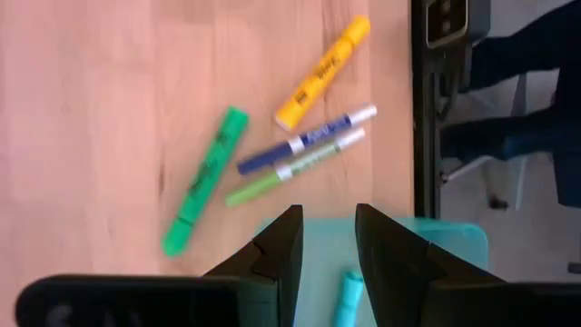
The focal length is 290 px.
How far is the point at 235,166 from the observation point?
0.242 m

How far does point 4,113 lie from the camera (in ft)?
0.648

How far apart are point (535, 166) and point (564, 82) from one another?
885mm

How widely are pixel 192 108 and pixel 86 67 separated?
77 millimetres

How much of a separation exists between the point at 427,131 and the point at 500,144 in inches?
29.79

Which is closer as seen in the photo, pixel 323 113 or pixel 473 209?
pixel 323 113

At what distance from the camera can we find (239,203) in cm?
24.4

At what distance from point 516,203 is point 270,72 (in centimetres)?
156.4

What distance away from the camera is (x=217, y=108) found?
237 millimetres

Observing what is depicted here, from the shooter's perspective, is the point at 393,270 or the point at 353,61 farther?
the point at 353,61

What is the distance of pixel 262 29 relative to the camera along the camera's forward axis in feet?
0.808

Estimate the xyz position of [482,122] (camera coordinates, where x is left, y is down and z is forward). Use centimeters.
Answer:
(-63.5, -14.9, 97.3)

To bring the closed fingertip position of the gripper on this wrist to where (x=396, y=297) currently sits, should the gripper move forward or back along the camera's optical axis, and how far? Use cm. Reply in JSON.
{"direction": "back", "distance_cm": 3.8}

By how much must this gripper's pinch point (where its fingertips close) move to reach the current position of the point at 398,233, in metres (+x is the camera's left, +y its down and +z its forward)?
(-0.018, -0.001, -0.031)

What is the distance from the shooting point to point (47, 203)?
0.205m

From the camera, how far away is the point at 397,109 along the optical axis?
0.286 metres

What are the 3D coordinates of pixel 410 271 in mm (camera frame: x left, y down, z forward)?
(-26, 23, 64)

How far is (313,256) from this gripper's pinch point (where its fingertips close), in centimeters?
16.4

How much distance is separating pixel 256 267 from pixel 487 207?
159.3 cm

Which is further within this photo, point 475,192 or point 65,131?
point 475,192

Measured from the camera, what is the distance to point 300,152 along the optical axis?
254 mm

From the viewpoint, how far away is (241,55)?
24.2 centimetres

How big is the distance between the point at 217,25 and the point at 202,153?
4.10 inches

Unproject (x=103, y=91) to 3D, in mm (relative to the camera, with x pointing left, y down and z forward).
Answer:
(139, -55, 214)

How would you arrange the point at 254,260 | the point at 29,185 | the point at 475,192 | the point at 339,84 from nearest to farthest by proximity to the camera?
the point at 254,260 < the point at 29,185 < the point at 339,84 < the point at 475,192

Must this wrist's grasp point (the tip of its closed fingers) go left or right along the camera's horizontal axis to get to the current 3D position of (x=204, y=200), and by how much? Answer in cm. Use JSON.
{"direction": "left", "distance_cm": 7.7}

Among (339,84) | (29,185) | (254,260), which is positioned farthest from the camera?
(339,84)
